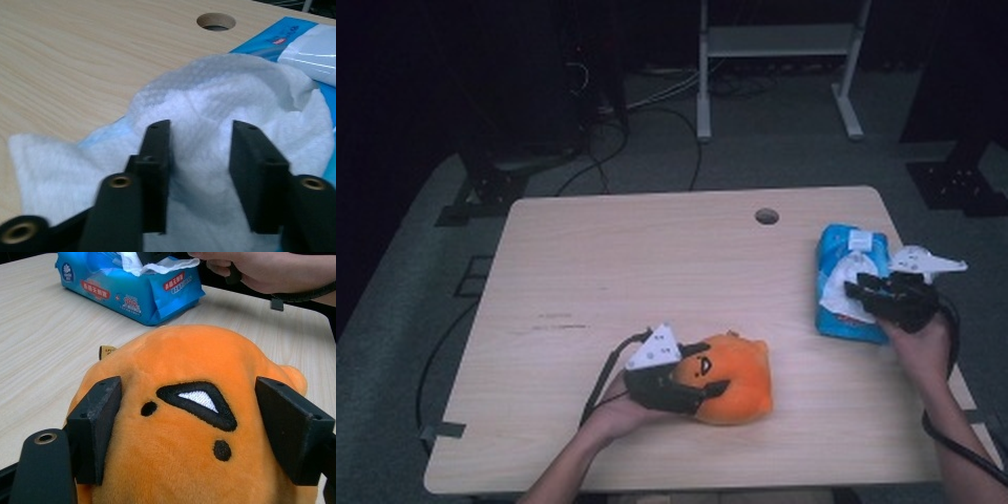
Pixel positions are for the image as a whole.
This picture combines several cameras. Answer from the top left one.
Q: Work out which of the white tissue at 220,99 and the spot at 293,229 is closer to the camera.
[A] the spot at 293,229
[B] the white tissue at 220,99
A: [A] the spot at 293,229
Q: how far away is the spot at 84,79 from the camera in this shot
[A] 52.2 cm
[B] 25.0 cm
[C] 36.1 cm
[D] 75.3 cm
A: [B] 25.0 cm
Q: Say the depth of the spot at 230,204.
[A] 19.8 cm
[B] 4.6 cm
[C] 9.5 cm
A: [C] 9.5 cm
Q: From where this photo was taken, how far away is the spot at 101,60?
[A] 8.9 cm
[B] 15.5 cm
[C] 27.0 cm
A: [C] 27.0 cm
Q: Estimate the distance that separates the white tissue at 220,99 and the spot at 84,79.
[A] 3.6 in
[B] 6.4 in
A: [B] 6.4 in
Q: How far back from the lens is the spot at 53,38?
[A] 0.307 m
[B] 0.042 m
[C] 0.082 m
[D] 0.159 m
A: [A] 0.307 m
